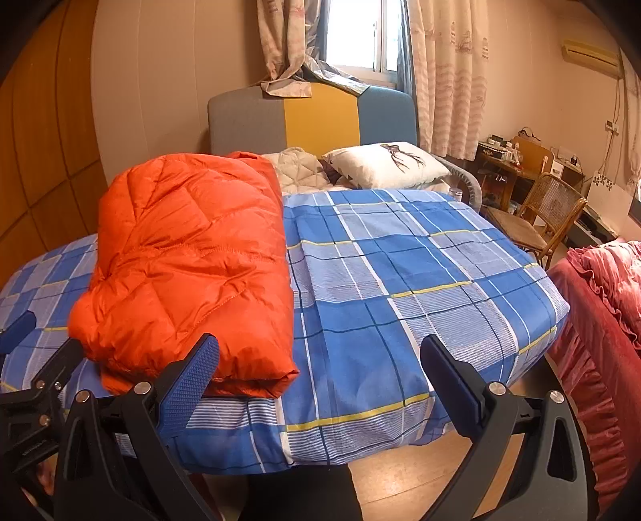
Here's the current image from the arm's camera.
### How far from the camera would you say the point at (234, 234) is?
About 24 centimetres.

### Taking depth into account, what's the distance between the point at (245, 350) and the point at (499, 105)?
About 236 centimetres.

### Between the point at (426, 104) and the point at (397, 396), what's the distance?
About 152 centimetres.

